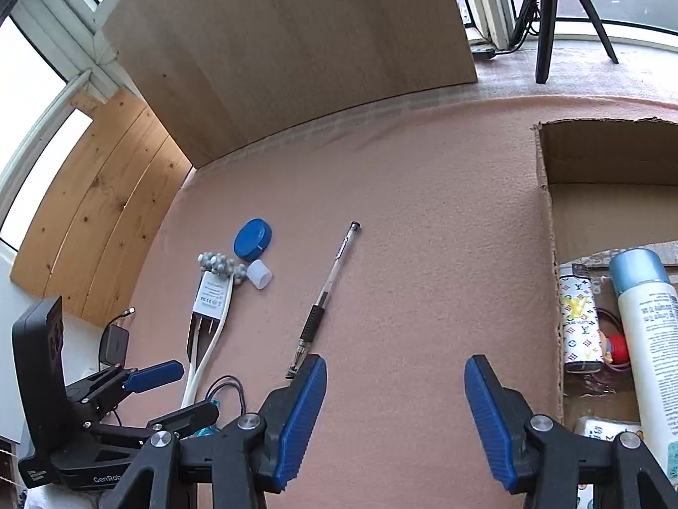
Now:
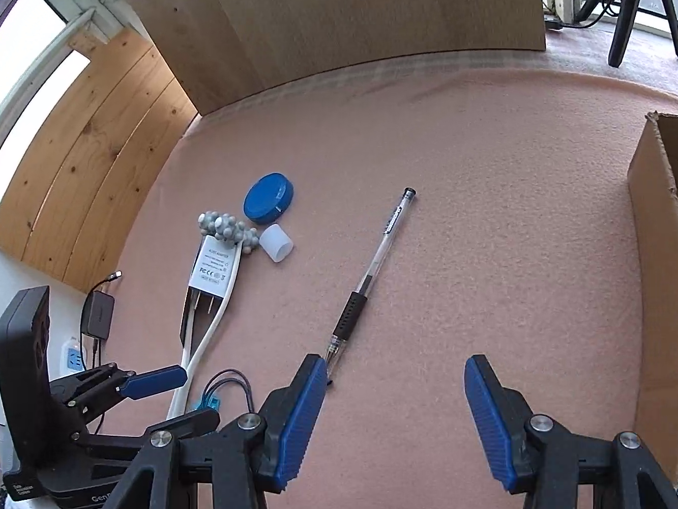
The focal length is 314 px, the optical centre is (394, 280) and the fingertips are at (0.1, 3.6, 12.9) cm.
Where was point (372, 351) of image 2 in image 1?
[329, 350]
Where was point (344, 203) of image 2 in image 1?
[308, 238]
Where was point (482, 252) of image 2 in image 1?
[409, 265]
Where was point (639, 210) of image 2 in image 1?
[542, 210]
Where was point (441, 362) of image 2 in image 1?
[380, 355]
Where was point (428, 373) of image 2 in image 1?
[372, 365]
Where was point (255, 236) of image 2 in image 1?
[243, 270]
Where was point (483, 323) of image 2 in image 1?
[409, 319]
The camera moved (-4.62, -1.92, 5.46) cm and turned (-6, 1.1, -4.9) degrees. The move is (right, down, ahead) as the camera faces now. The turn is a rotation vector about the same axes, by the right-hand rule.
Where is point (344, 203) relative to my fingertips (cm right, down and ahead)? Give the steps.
In image 1: (308, 238)
Lens distortion: small
With the camera's turn undone = (308, 238) rotated by (6, -1.1, 4.9) degrees = (305, 196)
Parallax in x = 305 - 344 = -39 px
Pixels from centre = 305 - 394 = -89 px
Depth = (focal length * move right - pixels from centre * move ahead) / parallax = (314 * (-4.62) - (-89) * 5.46) / (-39) = (-1450.68 - (-485.94)) / (-39) = -964.74 / (-39) = 24.7 cm
Right of the camera ≈ -4.1 cm
Down from the camera ≈ -6.2 cm
Offset = (right, down, depth) - fingertips = (-4.1, -6.2, 24.7) - (0.1, 3.6, 12.9) = (-4.2, -9.8, 11.8) cm
Would closing now pinch that exact spot? no
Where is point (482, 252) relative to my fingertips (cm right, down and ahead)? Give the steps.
In image 1: (409, 265)
Lens distortion: small
With the camera's turn undone = (409, 265) rotated by (6, -1.1, 4.9) degrees = (406, 233)
Parallax in x = 406 - 482 = -76 px
Pixels from centre = 406 - 394 = 12 px
Depth = (focal length * move right - pixels from centre * move ahead) / parallax = (314 * (-4.62) - 12 * 5.46) / (-76) = (-1450.68 - 65.52) / (-76) = -1516.2 / (-76) = 19.9 cm
Right of the camera ≈ 5.8 cm
Down from the camera ≈ -1.8 cm
Offset = (right, down, depth) - fingertips = (5.8, -1.8, 19.9) - (0.1, 3.6, 12.9) = (5.7, -5.4, 7.0) cm
Would closing now pinch that exact spot? no
